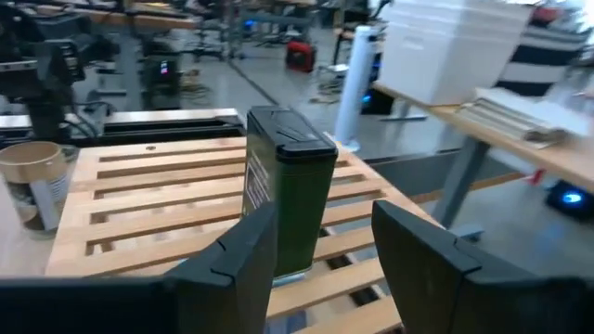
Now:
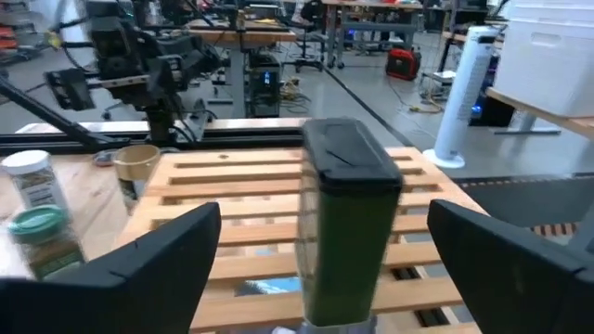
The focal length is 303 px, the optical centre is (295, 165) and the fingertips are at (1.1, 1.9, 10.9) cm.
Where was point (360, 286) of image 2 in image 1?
[305, 242]
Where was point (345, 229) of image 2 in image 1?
[298, 193]
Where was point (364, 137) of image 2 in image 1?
[301, 120]
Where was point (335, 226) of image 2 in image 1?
[291, 191]
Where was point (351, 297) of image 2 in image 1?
[298, 252]
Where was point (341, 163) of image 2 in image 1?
[290, 140]
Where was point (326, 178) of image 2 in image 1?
[282, 151]
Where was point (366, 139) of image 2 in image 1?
[303, 122]
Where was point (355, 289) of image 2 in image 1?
[301, 244]
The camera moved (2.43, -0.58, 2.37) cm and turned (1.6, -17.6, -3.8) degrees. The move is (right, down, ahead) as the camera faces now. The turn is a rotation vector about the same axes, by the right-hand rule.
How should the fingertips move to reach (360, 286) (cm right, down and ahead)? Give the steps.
In image 1: (305, 242)
Lens distortion: small
With the camera's turn undone = (305, 242) rotated by (-1.6, 17.6, 3.8) degrees = (397, 260)
Shift in x = 397 - 360 = 37 px
Pixels from centre = 397 - 295 = 102 px
Depth = (focal length · move right - pixels from centre · move ahead) / shift = (303 · 2.43 - 102 · 2.37) / 37 = (736.29 - 241.74) / 37 = 494.55 / 37 = 13.4 cm
Right of the camera = (x - centre x) · depth / focal length = (360 - 295) · 13.4 / 303 = 2.9 cm
Down from the camera = (y - centre y) · depth / focal length = (286 - 165) · 13.4 / 303 = 5.4 cm
Offset = (right, down, depth) - fingertips = (2.9, 5.4, 13.4) - (1.1, 1.9, 10.9) = (1.8, 3.5, 2.5) cm
Between the fingers? no
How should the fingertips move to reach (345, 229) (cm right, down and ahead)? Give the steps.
In image 1: (298, 193)
Lens distortion: small
With the camera's turn undone = (298, 193) rotated by (-1.6, 17.6, 3.8) degrees = (392, 207)
Shift in x = 392 - 345 = 47 px
Pixels from centre = 392 - 295 = 97 px
Depth = (focal length · move right - pixels from centre · move ahead) / shift = (303 · 2.43 - 97 · 2.37) / 47 = (736.29 - 229.89) / 47 = 506.4 / 47 = 10.8 cm
Right of the camera = (x - centre x) · depth / focal length = (345 - 295) · 10.8 / 303 = 1.8 cm
Down from the camera = (y - centre y) · depth / focal length = (229 - 165) · 10.8 / 303 = 2.3 cm
Offset = (right, down, depth) - fingertips = (1.8, 2.3, 10.8) - (1.1, 1.9, 10.9) = (0.7, 0.4, -0.1) cm
Between the fingers? yes
